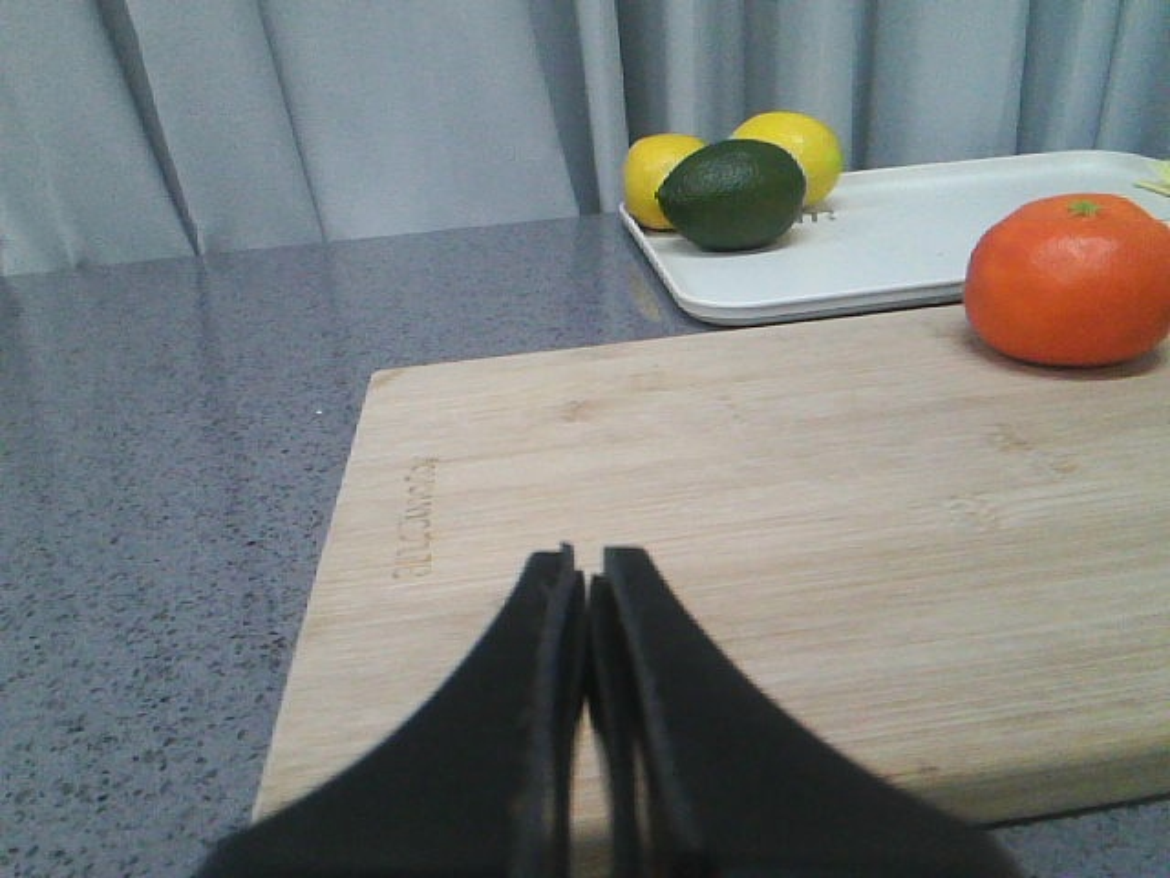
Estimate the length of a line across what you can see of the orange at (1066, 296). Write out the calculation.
Physical size ≈ 6.2 cm
Edge pixels: (1066, 194), (1066, 364)
Size in the image = 364 − 194 = 170 px
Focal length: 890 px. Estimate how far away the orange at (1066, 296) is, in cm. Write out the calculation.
Distance from the camera = focal length × physical size / size in the image = 890 × 6.2 / 170 = 32.5 cm
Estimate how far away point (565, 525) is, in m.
0.257
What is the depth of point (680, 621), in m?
0.098
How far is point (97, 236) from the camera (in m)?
0.630
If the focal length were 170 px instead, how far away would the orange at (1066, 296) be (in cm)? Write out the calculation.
Distance from the camera = focal length × physical size / size in the image = 170 × 6.2 / 170 = 6.2 cm
